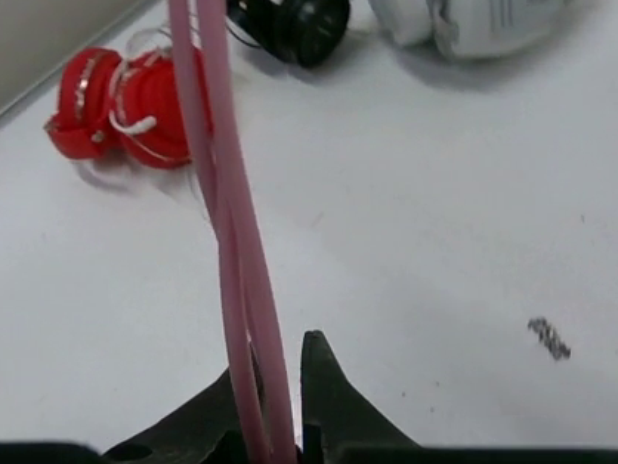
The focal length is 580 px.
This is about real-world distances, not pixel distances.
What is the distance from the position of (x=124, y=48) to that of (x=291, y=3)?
9.54 inches

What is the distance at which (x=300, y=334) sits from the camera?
362 mm

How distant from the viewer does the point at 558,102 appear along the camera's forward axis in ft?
1.402

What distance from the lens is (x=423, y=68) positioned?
0.488m

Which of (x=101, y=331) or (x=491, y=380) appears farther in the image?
(x=101, y=331)

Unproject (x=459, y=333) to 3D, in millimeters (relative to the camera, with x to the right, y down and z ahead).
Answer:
(88, 60, 336)

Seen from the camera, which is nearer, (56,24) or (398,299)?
(398,299)

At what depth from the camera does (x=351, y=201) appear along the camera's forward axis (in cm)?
41.9

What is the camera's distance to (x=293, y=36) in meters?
0.484

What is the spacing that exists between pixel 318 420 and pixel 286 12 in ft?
1.453

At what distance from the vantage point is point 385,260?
38.1 centimetres

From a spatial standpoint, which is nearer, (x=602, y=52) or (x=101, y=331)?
(x=101, y=331)

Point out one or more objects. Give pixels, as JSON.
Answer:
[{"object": "thin pink cable", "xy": [228, 219]}]

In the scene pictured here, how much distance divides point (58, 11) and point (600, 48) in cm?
56.8

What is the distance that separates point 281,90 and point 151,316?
23.2 centimetres

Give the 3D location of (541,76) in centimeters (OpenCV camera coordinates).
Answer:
(17.7, -11.8, 44.8)

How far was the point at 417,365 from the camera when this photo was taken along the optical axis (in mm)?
330

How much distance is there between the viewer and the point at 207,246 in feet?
1.402
